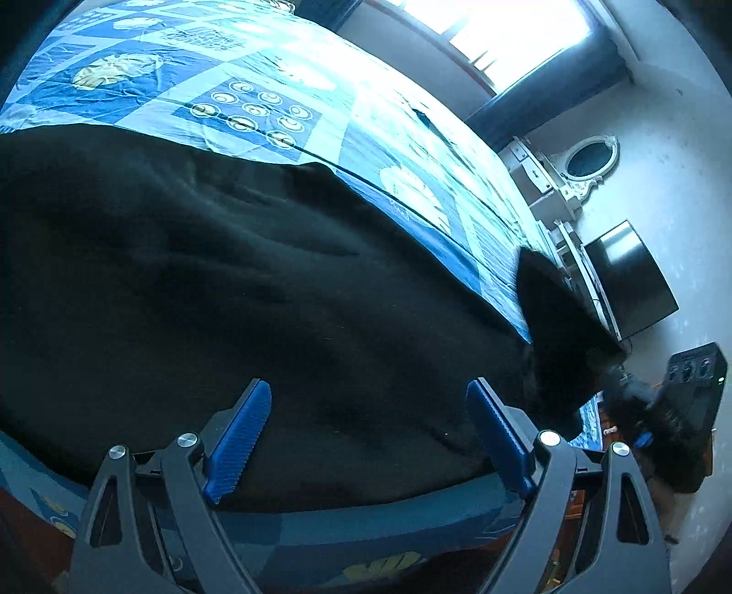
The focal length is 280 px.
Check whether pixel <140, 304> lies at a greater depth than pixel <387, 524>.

No

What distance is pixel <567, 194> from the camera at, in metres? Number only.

1.907

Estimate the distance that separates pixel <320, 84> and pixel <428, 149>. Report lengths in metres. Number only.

0.264

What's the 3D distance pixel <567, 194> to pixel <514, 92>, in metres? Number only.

1.234

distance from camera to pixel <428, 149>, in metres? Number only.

0.519

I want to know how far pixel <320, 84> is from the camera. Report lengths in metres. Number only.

0.372

